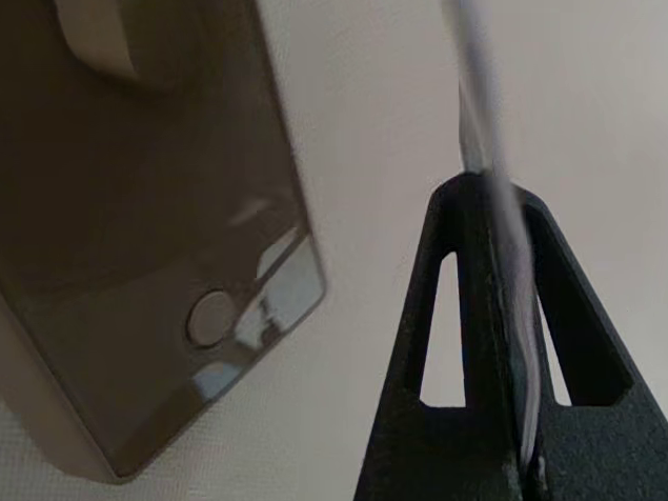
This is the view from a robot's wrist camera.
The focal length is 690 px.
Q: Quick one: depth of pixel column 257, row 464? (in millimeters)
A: 250
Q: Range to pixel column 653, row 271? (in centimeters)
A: 65.8
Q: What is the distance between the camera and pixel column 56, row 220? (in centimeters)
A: 14.3
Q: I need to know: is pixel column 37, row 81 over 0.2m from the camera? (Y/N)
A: N
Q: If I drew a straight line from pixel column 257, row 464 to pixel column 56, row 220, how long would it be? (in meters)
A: 0.137
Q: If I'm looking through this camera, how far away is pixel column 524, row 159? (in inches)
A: 14.2
